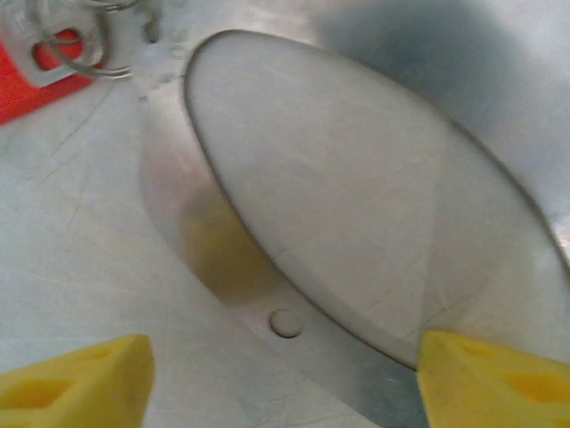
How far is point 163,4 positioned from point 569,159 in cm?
8.8

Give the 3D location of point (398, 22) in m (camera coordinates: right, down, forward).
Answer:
(0.022, -0.036, 0.071)

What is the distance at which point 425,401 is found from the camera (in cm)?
9.0

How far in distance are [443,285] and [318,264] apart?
0.029 metres

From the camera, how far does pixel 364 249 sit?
8.8 cm

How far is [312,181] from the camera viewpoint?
85 millimetres

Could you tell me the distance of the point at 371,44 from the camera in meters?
0.073

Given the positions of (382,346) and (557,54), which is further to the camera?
(382,346)

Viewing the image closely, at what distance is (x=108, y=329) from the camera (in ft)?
0.371

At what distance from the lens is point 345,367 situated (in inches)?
3.93

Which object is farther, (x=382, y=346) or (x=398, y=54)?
(x=382, y=346)

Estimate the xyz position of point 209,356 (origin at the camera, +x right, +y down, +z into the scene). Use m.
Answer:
(-0.022, 0.041, 0.108)

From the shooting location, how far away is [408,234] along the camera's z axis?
0.084 metres

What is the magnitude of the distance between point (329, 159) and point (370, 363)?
0.177 feet

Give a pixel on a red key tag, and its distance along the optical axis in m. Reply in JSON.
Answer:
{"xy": [12, 74], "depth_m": 0.089}

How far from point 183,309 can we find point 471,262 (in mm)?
74

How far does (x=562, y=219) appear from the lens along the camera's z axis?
7.6cm
